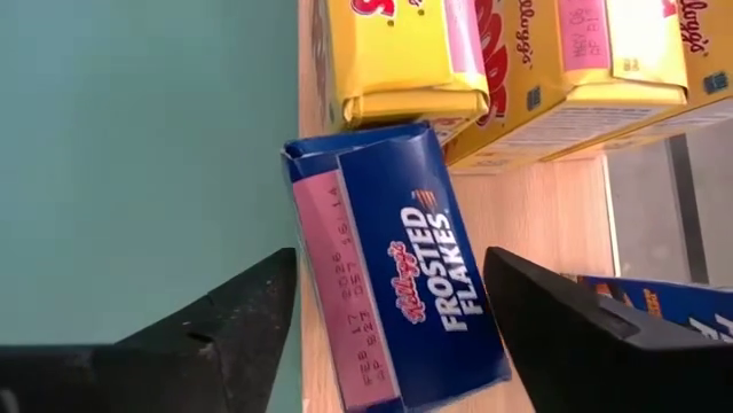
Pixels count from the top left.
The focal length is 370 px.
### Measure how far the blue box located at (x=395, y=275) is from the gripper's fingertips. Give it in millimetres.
23 mm.

